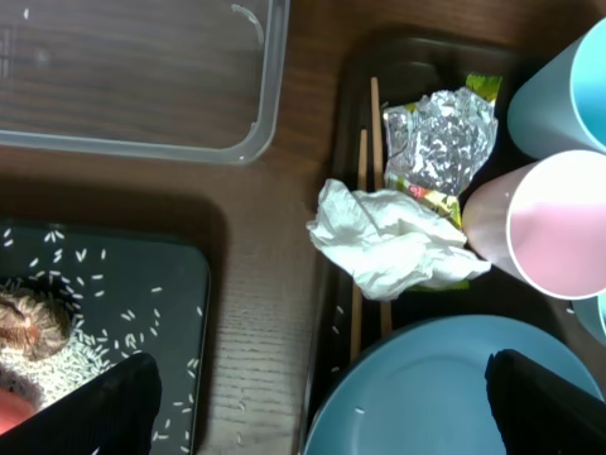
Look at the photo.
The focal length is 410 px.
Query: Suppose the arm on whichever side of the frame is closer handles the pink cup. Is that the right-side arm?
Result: yes
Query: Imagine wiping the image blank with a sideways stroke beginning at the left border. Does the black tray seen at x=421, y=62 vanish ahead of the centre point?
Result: no
